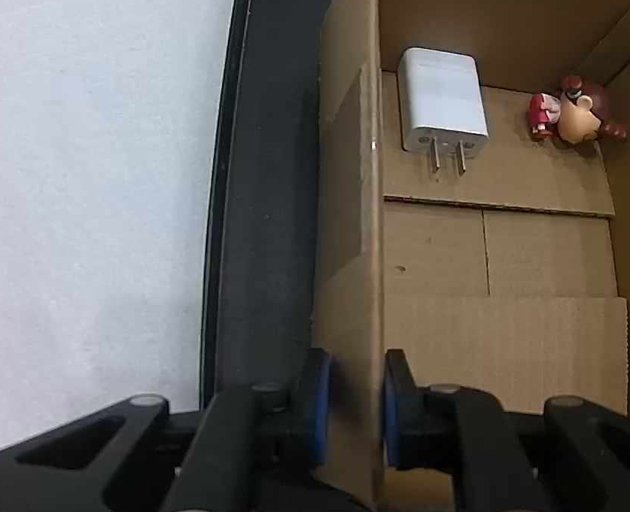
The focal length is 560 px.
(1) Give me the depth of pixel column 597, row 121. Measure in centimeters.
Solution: 24.0 cm
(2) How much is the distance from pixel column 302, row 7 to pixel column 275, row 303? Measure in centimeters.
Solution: 16.0 cm
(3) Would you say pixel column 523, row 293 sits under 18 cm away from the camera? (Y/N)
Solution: N
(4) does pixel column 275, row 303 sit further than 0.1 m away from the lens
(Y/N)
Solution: Y
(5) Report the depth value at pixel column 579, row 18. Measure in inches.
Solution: 8.5 in
